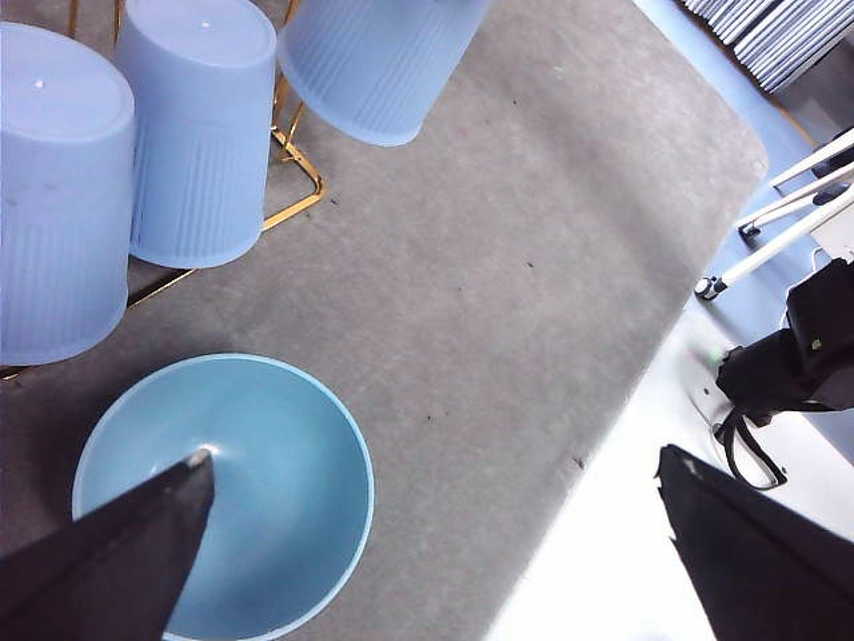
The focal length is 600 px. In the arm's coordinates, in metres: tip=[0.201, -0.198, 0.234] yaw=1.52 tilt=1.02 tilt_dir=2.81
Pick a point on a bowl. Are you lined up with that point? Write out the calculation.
Bowl: at (288, 521)
Spot straight below the gripper: (270, 608)
Gap right in the picture: about 0.008 m
Gap up in the picture: about 0.042 m
Picture right, in the arm's axes = (cos(yaw), sin(yaw)) = (cos(1.52), sin(1.52)) = (0.051, 0.999)
Picture up, in the arm's axes = (-sin(yaw), cos(yaw)) = (-0.999, 0.051)
Move = gap right * picture right + gap up * picture up = 0.008 * (0.051, 0.999) + 0.042 * (-0.999, 0.051) = (-0.042, 0.010) m
Target = tip + move = (0.201, -0.198) + (-0.042, 0.010) = (0.159, -0.188) m
Length of the move = sqrt((-0.042)^2 + 0.010^2) = 0.043 m
Lined up (within 0.02 m)? 0.043 >= 0.02, so no
